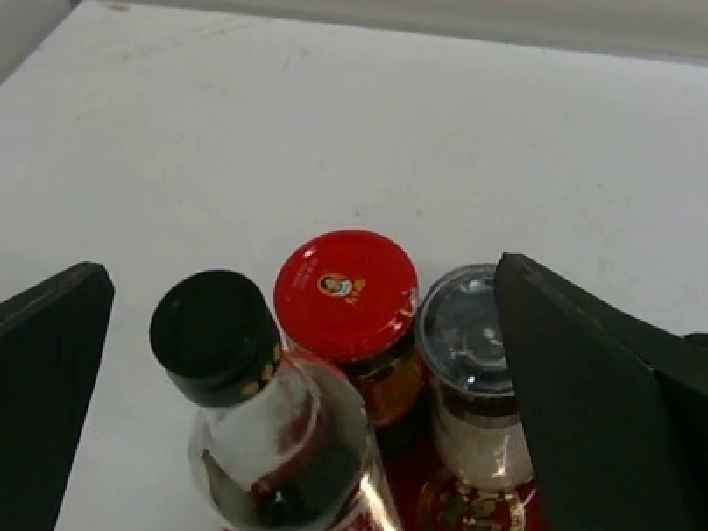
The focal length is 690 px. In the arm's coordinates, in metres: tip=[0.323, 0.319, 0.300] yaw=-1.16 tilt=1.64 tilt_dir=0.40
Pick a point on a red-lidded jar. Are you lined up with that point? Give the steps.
Red-lidded jar: at (346, 291)
Spot straight below the gripper: (377, 480)
Error right in the image ≈ -0.010 m
Error up in the image ≈ 0.089 m
Image right, in the arm's axes = (cos(yaw), sin(yaw)) = (cos(-1.16), sin(-1.16)) = (0.399, -0.917)
Image up, in the arm's axes = (-sin(yaw), cos(yaw)) = (0.917, 0.399)
Move = error right · image right + error up · image up = -0.010 · (0.399, -0.917) + 0.089 · (0.917, 0.399) = (0.078, 0.045) m
Goal = tip + move = (0.323, 0.319) + (0.078, 0.045) = (0.401, 0.364) m
Distance to move = √(0.078² + 0.045²) = 0.090 m
Lined up (within 0.02 m)? 0.090 ≥ 0.02, so no
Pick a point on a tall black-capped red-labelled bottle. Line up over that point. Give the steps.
Tall black-capped red-labelled bottle: at (283, 454)
Spot straight below the gripper: (377, 480)
Error right in the image ≈ -0.024 m
Error up in the image ≈ -0.004 m
Image right, in the arm's axes = (cos(yaw), sin(yaw)) = (cos(-1.16), sin(-1.16)) = (0.399, -0.917)
Image up, in the arm's axes = (-sin(yaw), cos(yaw)) = (0.917, 0.399)
Move = error right · image right + error up · image up = -0.024 · (0.399, -0.917) + (-0.004) · (0.917, 0.399) = (-0.013, 0.020) m
Goal = tip + move = (0.323, 0.319) + (-0.013, 0.020) = (0.310, 0.339) m
Distance to move = √((-0.013)² + 0.020²) = 0.024 m
Lined up already (within 0.02 m)? 0.024 ≥ 0.02, so no
